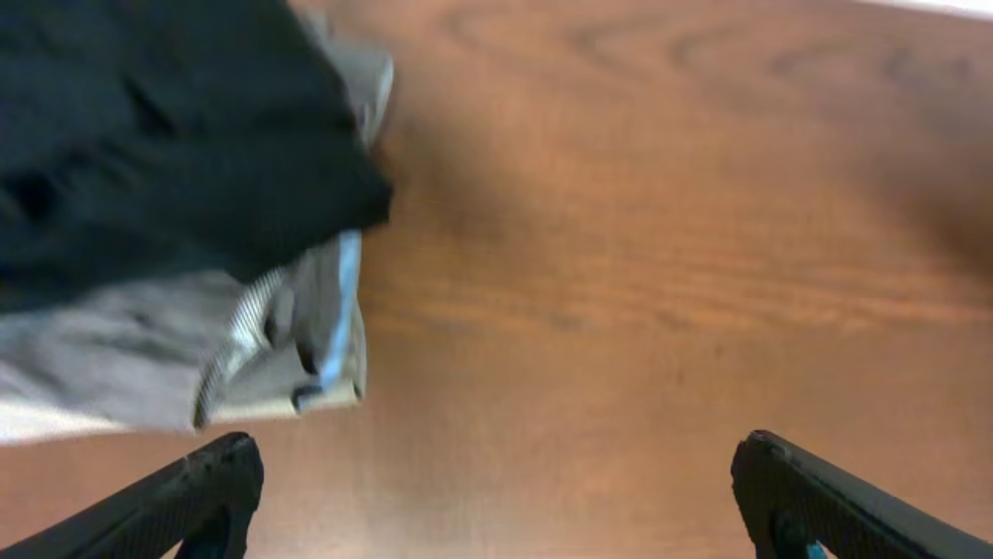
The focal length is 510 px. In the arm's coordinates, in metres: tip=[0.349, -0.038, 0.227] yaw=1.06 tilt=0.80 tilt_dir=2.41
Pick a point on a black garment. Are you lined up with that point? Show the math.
Black garment: pixel (171, 126)
Where the gripper would land, going straight down: (415, 450)
Offset right in the picture ≈ -0.112 m
Offset up in the picture ≈ 0.121 m
Picture right, in the arm's axes = (cos(yaw), sin(yaw)) = (cos(1.06), sin(1.06)) = (0.489, 0.872)
Picture up, in the arm's axes = (-sin(yaw), cos(yaw)) = (-0.872, 0.489)
Move = offset right · picture right + offset up · picture up = -0.112 · (0.489, 0.872) + 0.121 · (-0.872, 0.489) = (-0.160, -0.038) m
Target = tip + move = (0.349, -0.038) + (-0.160, -0.038) = (0.189, -0.076) m
Distance to move = √((-0.160)² + (-0.038)²) = 0.164 m
Lined up (within 0.02 m)? 0.164 ≥ 0.02, so no
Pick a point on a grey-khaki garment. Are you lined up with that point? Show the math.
Grey-khaki garment: pixel (140, 342)
Where the gripper would land, going straight down: (415, 450)
Offset right in the picture ≈ -0.132 m
Offset up in the picture ≈ 0.046 m
Picture right, in the arm's axes = (cos(yaw), sin(yaw)) = (cos(1.06), sin(1.06)) = (0.489, 0.872)
Picture up, in the arm's axes = (-sin(yaw), cos(yaw)) = (-0.872, 0.489)
Move = offset right · picture right + offset up · picture up = -0.132 · (0.489, 0.872) + 0.046 · (-0.872, 0.489) = (-0.105, -0.093) m
Target = tip + move = (0.349, -0.038) + (-0.105, -0.093) = (0.244, -0.131) m
Distance to move = √((-0.105)² + (-0.093)²) = 0.140 m
Lined up (within 0.02 m)? 0.140 ≥ 0.02, so no
